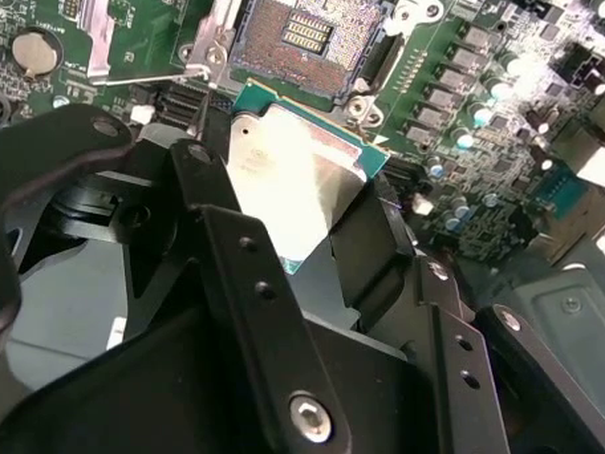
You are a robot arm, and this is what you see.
Query: how far away is the spot at <133, 406> from the camera in this shot
[cm] Round it. Tell me briefly.
Result: It's about 6 cm away.
Query: how far away is the spot at <77, 217> from the camera in this shot
[cm] Round it. Tell me briefly.
Result: It's about 11 cm away.
Query: how far away is the spot at <285, 325> from the camera in this shot
[cm] Round it. Tell me briefly.
Result: It's about 8 cm away.
Query: how far away is the spot at <443, 153> from the camera in this shot
[cm] Round it. Tell me briefly.
Result: It's about 27 cm away.
Query: how far away is the spot at <53, 28> from the camera in this shot
[cm] Round it. Tell me briefly.
Result: It's about 22 cm away.
Query: how far away is the spot at <552, 371> from the camera in this shot
[cm] Round it. Tell me briefly.
Result: It's about 11 cm away.
Query: Depth to the spot at <462, 71>, please. [cm] Round it. Tell me briefly.
Result: Roughly 24 cm.
Query: Between the spot at <53, 28> and the spot at <462, 71>, how far is it, in cm? Round it. Tell me briefly.
Result: Just about 19 cm.
